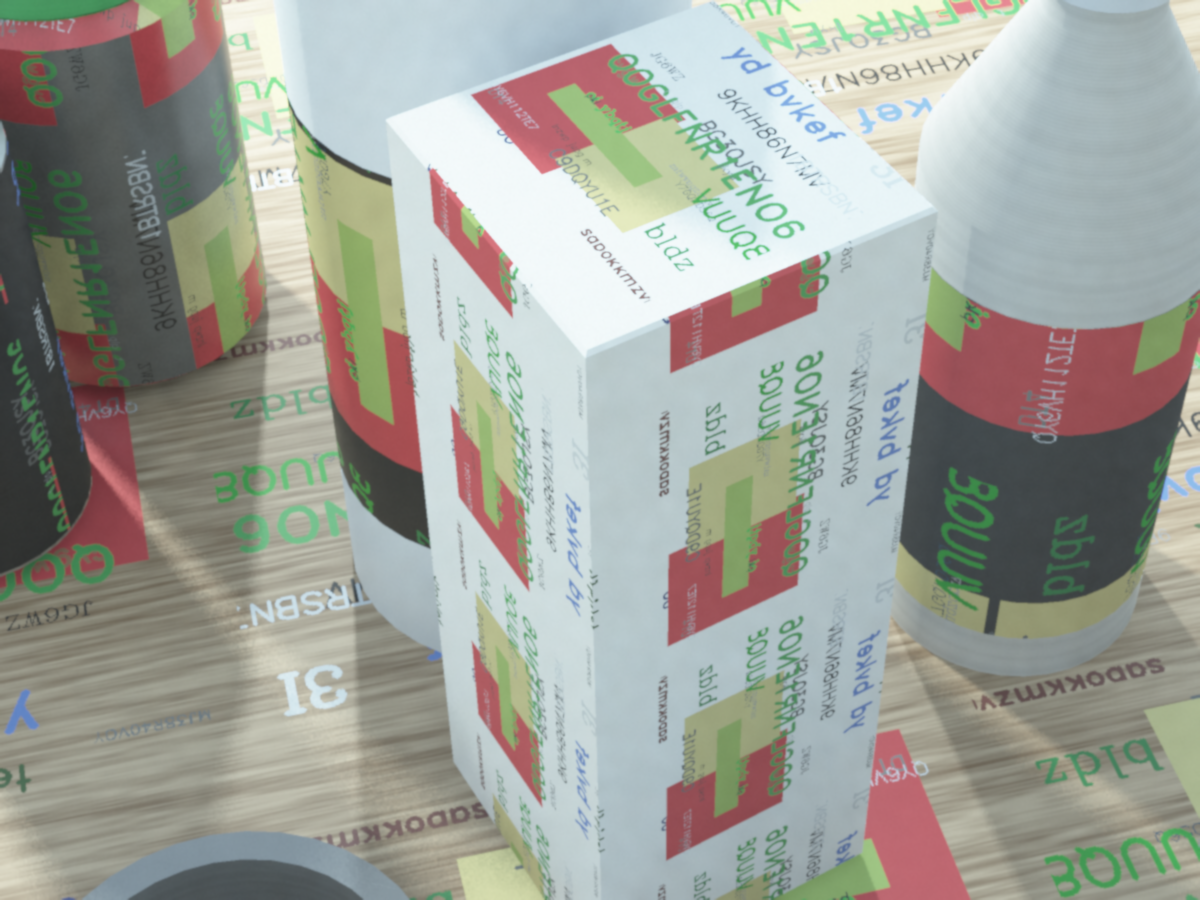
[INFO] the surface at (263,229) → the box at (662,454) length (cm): 32.5
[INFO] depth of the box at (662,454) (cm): 39.7
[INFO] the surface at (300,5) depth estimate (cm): 45.2
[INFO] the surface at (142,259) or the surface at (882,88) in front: surface at (142,259)
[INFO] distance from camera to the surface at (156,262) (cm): 61.1
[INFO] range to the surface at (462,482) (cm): 45.8
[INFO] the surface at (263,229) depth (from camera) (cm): 69.4
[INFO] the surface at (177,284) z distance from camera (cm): 62.0
